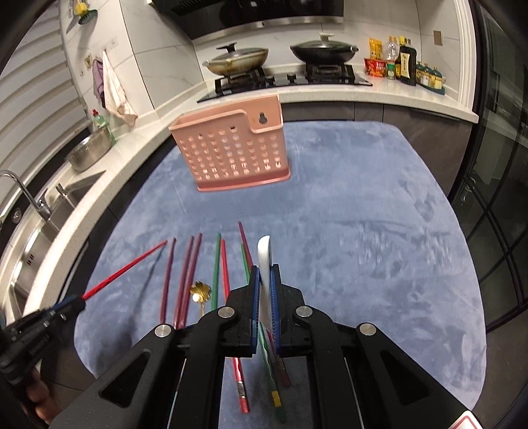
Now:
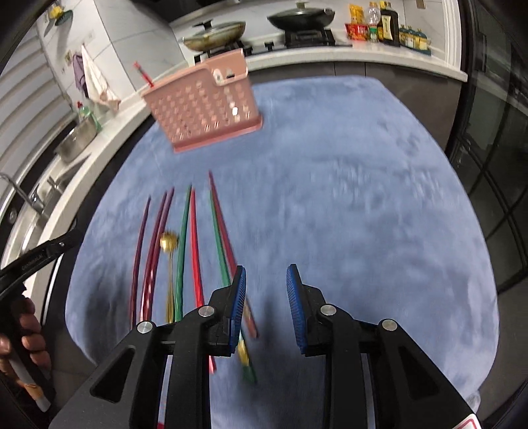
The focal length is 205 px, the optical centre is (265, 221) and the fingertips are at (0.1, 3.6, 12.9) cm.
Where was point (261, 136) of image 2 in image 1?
[289, 188]
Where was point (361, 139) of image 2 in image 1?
[385, 201]
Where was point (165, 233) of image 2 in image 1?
[196, 283]
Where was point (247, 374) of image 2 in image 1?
[280, 414]
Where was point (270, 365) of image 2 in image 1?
[299, 406]
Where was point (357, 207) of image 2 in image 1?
[379, 274]
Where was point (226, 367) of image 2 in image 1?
[259, 408]
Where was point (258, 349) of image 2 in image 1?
[289, 396]
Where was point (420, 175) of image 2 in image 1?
[433, 240]
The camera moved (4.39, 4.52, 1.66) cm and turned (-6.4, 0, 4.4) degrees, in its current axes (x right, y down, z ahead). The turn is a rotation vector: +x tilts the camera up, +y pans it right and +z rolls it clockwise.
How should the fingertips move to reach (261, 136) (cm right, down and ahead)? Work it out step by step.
Same point in image 1: (289, 188)
Lens distortion: too large to triangulate
Depth by eye ~ 32.4 cm
Right of the camera ~ -0.7 cm
Down from the camera ~ -14.3 cm
From the fingertips = (right, down, depth) - fingertips = (-0.7, -14.3, 32.4) - (0.1, 3.6, 12.9) = (-0.8, -17.9, 19.5) cm
Between the fingers? no
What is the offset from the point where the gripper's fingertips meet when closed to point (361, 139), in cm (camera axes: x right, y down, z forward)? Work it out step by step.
Same point in image 1: (385, 201)
Lens distortion: too large to triangulate
Depth by eye ~ 26.8 cm
Right of the camera ~ 14.6 cm
Down from the camera ~ -12.5 cm
From the fingertips = (right, down, depth) - fingertips = (14.6, -12.5, 26.8) - (0.1, 3.6, 12.9) = (14.5, -16.1, 13.9) cm
Between the fingers? no
